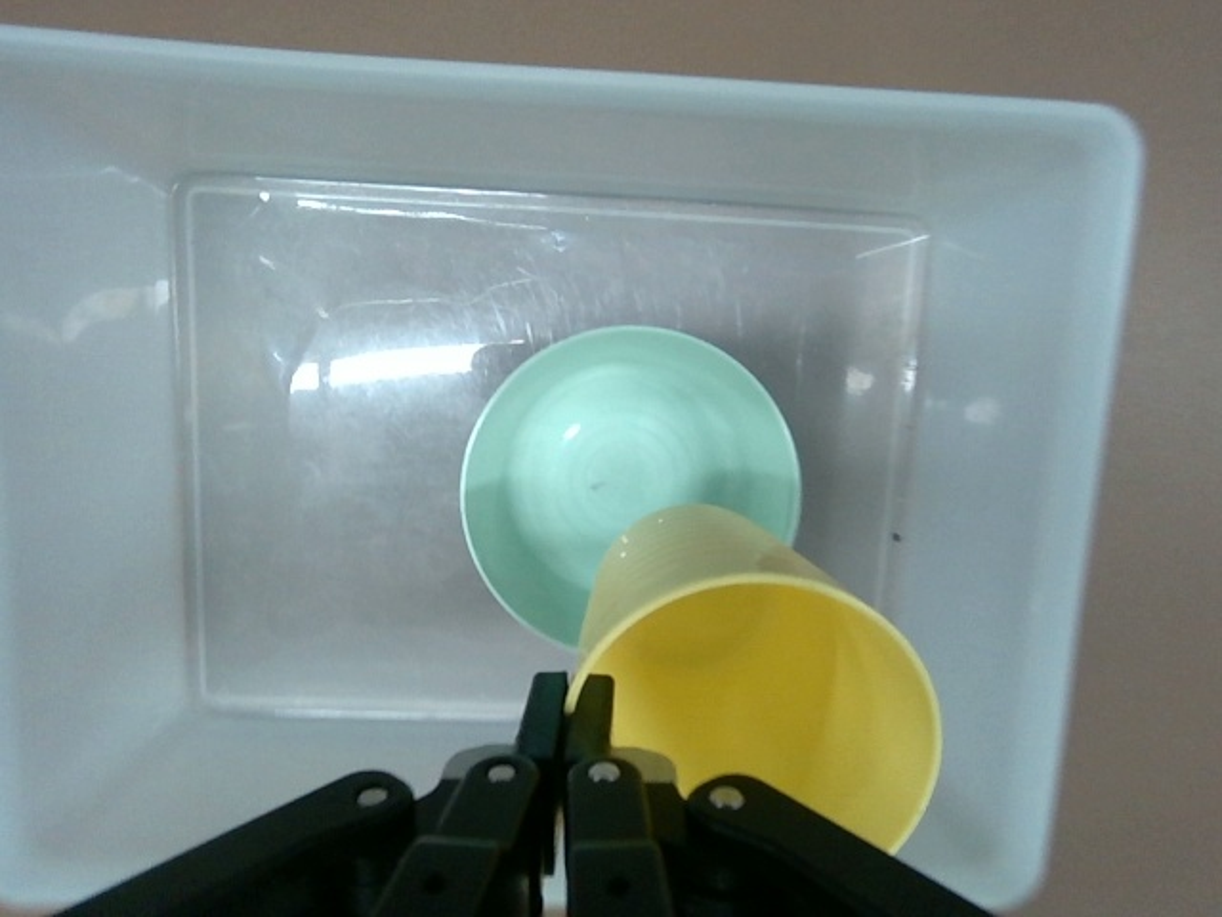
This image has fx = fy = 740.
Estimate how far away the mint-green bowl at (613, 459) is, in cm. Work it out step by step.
Actual size ≈ 13.1 cm
Edges: (467, 543), (769, 396)
Size in the image = √((769 − 467)² + (543 − 396)²) = 336 px
Distance = focal length × actual size / size in the image = 740 × 13.1 / 336 = 28.9 cm
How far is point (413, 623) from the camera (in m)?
0.309
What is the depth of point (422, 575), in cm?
30.7
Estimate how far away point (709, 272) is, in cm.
29.6
